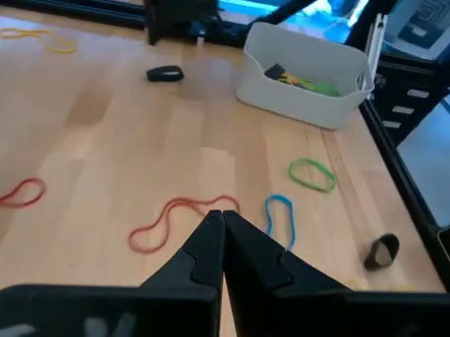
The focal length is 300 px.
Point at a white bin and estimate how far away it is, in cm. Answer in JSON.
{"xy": [318, 60], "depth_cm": 53.5}
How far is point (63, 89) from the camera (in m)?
0.46
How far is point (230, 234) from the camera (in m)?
0.09
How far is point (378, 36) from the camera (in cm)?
55.2
